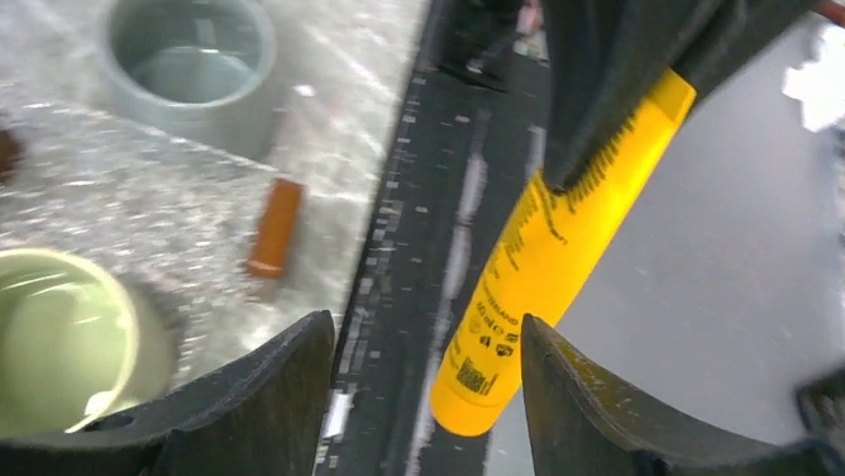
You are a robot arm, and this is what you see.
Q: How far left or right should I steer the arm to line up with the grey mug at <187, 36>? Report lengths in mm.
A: 169 millimetres to the left or so.
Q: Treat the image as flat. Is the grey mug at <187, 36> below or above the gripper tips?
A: The grey mug at <187, 36> appears above the gripper tips in the image.
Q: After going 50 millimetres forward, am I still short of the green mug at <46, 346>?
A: yes
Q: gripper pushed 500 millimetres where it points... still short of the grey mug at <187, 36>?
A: no
